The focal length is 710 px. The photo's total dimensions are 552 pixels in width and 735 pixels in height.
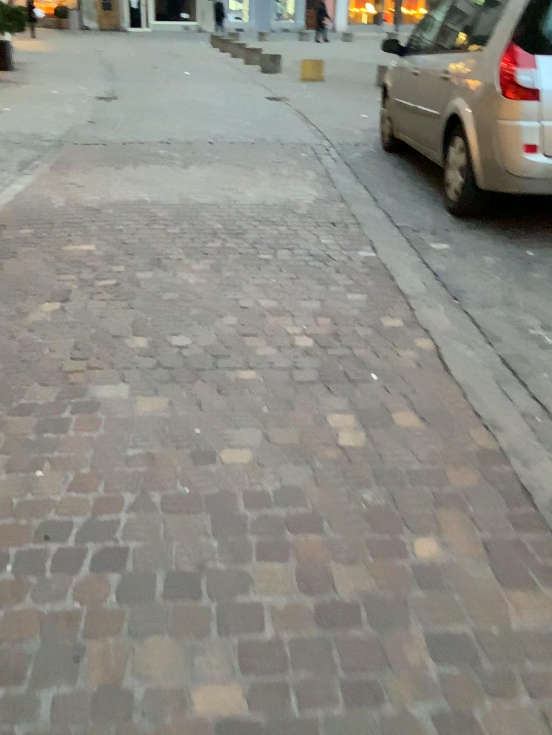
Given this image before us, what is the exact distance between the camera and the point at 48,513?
1983mm

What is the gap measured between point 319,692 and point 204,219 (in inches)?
146

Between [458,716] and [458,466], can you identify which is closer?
[458,716]

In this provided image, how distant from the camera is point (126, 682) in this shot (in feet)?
4.90

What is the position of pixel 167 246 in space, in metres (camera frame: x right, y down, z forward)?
(-0.65, -0.72, 4.24)

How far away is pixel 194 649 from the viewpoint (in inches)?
62.2

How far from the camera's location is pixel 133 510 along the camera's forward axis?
2.00 metres

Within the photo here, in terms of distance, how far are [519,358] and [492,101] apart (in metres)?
2.15

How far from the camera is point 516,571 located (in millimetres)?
1859

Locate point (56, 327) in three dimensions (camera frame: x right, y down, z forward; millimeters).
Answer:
(-973, -175, 3142)

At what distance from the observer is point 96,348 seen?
295cm

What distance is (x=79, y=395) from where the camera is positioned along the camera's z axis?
258 cm

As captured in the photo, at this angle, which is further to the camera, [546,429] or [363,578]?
[546,429]

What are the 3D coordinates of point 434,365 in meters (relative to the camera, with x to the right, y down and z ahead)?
(0.65, -0.01, 2.93)

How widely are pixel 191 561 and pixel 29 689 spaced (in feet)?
1.60

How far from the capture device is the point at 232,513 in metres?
2.01

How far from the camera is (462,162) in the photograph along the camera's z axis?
484cm

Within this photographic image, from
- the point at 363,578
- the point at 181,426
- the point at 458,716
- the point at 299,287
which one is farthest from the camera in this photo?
the point at 299,287

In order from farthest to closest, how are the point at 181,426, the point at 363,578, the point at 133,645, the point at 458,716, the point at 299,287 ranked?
the point at 299,287 > the point at 181,426 > the point at 363,578 > the point at 133,645 > the point at 458,716

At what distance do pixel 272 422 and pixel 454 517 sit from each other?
0.71m

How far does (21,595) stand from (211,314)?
1.80 m

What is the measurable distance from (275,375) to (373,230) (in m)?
2.18
